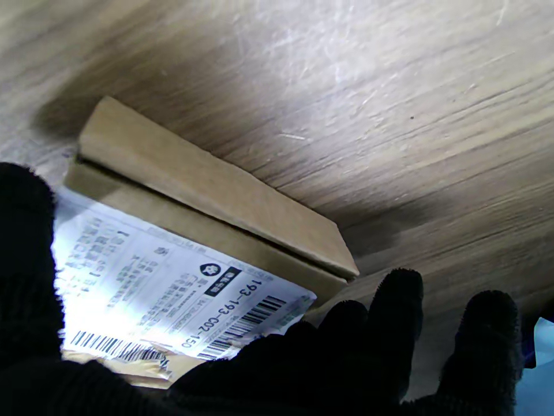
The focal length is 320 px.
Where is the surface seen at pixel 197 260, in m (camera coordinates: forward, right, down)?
(0.097, -0.025, 0.016)

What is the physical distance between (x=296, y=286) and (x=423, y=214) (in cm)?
8.0

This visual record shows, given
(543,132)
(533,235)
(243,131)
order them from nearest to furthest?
(243,131) → (543,132) → (533,235)

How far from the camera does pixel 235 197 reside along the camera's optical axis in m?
0.096

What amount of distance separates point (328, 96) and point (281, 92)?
1.6 cm

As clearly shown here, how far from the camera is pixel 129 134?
82 millimetres

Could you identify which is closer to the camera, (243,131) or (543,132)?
(243,131)

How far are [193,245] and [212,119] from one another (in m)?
0.042

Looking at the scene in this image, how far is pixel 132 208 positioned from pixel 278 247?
0.145 ft

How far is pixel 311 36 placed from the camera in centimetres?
9.4

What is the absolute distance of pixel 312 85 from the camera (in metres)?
0.103

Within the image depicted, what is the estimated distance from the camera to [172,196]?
0.273 ft

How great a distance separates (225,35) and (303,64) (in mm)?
25

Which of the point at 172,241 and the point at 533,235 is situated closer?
the point at 172,241

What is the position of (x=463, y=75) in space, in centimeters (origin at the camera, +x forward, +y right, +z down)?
(11.0, 6.5, -4.6)

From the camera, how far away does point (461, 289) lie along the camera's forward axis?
206mm

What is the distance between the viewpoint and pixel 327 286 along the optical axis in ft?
0.375

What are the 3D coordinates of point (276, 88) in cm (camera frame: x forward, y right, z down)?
(10.2, 0.0, -3.8)

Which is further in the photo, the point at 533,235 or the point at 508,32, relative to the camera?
the point at 533,235

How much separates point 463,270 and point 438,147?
0.100 m

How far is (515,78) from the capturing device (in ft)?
0.374

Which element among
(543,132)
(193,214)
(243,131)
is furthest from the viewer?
(543,132)

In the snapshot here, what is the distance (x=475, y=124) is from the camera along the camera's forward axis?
12.4cm
